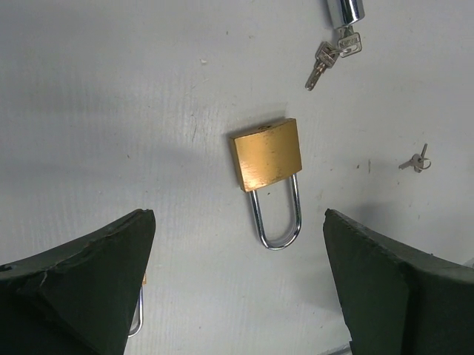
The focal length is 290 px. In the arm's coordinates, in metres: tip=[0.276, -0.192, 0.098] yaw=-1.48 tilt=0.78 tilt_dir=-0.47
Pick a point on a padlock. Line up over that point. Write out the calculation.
Padlock: at (266, 154)
Spot straight below the gripper: (188, 181)
Error right in the image: about 0.058 m
Error up in the image: about 0.019 m
Image right, in the arm's axes = (cos(yaw), sin(yaw)) = (cos(-1.48), sin(-1.48)) = (0.091, -0.996)
Image up, in the arm's axes = (-sin(yaw), cos(yaw)) = (0.996, 0.091)
Move = error right * image right + error up * image up = 0.058 * (0.091, -0.996) + 0.019 * (0.996, 0.091) = (0.024, -0.056) m
Goal = tip + move = (0.276, -0.192) + (0.024, -0.056) = (0.300, -0.248) m
Length of the move = sqrt(0.024^2 + (-0.056)^2) = 0.061 m
Lined up to begin with (within 0.02 m)? 0.061 >= 0.02, so no
